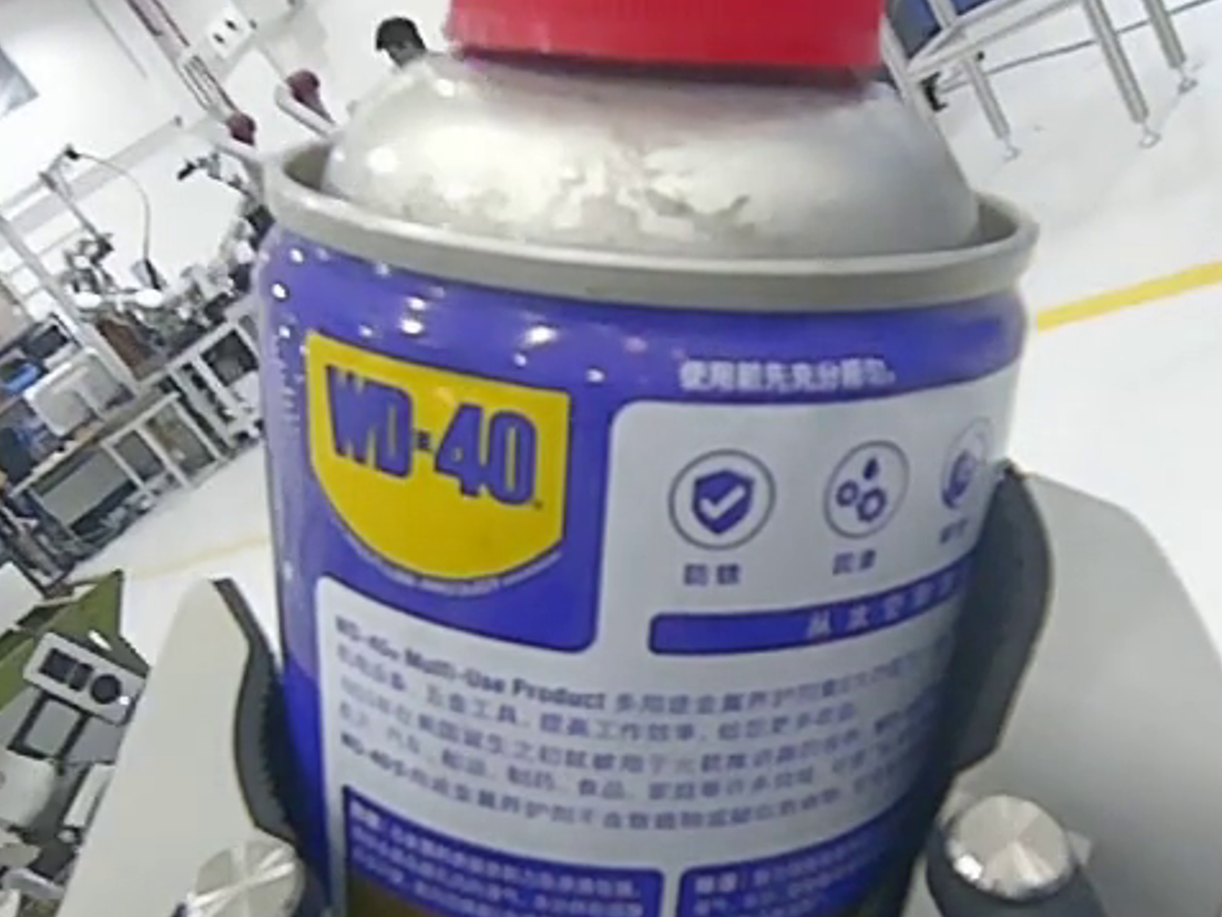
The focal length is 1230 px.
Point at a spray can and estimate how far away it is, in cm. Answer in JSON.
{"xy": [639, 318], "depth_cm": 7.8}
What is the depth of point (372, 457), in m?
0.084
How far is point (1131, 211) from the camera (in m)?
2.840
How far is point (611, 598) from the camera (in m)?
0.084
